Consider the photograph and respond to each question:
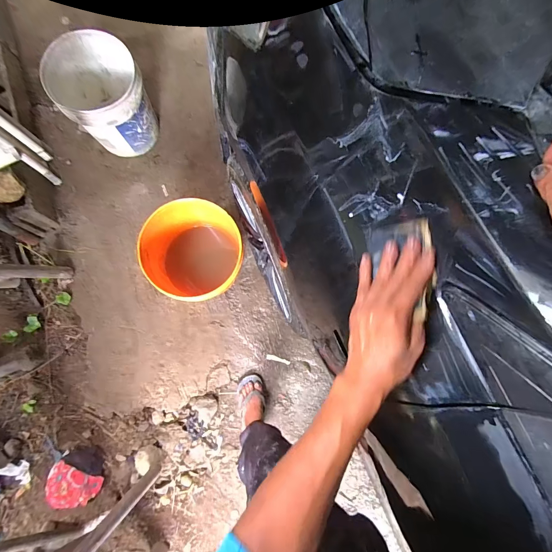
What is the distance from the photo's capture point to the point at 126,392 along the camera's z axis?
46.39 inches

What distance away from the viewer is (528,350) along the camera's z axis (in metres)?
0.27

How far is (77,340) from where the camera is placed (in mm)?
1197

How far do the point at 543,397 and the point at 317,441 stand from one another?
206 mm

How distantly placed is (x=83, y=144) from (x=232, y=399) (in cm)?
121.6

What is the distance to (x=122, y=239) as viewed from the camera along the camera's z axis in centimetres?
126.7

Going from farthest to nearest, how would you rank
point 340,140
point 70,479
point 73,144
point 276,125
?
point 73,144, point 70,479, point 276,125, point 340,140

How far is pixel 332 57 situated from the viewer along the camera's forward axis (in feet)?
1.35

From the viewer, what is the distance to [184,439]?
47.69 inches

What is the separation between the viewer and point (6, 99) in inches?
49.52

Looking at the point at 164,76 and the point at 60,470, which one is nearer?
the point at 60,470

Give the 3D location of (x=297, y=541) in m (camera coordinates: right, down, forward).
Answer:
(0.019, 0.239, 0.281)

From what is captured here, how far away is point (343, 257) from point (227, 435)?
1077 millimetres

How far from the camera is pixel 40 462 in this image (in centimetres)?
111.2

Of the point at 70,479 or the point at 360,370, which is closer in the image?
the point at 360,370

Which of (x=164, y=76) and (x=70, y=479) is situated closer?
(x=70, y=479)

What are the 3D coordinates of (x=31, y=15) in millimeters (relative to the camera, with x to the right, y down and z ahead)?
(-1092, -1161, 1394)

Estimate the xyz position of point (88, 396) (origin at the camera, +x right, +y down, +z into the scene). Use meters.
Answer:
(-0.687, 0.441, 1.146)

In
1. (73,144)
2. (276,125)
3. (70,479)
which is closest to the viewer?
(276,125)

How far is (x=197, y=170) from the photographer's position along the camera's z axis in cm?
133.3

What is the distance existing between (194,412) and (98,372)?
391 mm

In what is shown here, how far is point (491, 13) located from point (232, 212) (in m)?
1.03

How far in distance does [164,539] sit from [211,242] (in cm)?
111.7
